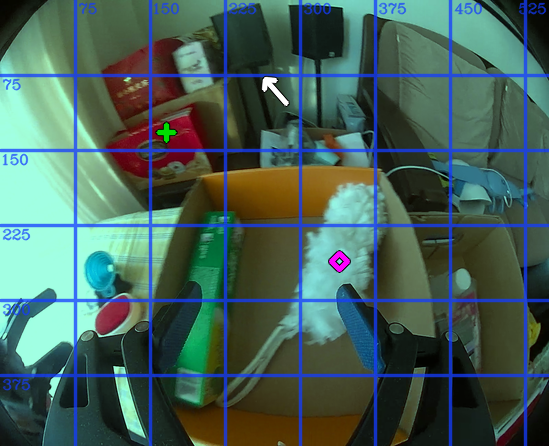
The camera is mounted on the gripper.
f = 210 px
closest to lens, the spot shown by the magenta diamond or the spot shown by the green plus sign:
The spot shown by the magenta diamond
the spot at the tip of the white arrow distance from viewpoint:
74.8 cm
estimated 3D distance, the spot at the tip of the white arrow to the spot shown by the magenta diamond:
87.0 cm
